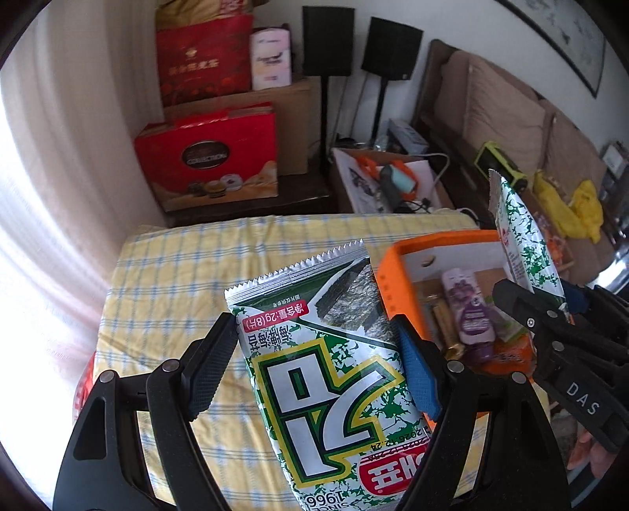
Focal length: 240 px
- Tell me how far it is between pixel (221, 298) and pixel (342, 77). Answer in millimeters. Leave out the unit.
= 898
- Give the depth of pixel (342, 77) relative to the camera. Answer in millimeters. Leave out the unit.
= 745
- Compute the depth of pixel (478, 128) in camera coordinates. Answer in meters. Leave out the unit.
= 0.620
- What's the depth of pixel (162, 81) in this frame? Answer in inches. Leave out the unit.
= 14.8
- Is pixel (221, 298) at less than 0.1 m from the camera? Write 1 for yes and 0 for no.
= 0
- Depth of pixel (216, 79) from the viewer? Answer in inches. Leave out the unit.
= 16.6
